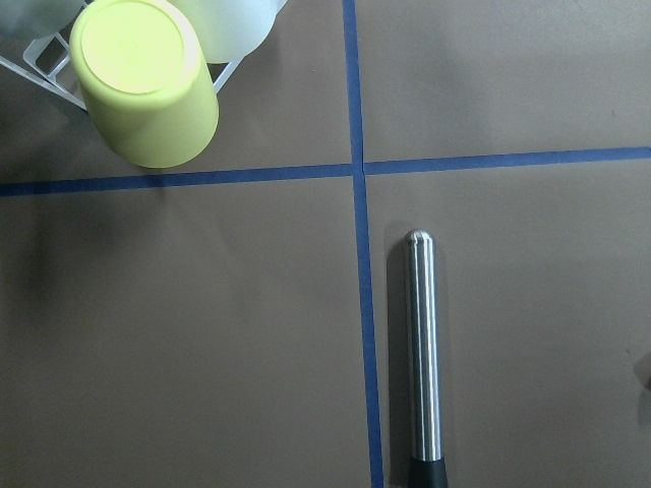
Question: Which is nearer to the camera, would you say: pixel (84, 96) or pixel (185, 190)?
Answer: Looks like pixel (84, 96).

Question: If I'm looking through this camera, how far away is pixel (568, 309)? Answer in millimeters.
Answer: I'd estimate 373 mm.

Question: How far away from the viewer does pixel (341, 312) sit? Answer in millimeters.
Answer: Around 371 mm.

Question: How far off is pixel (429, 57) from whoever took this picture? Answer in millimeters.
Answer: The depth is 370 mm.

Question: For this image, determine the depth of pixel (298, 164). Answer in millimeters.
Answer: 370 mm from the camera.

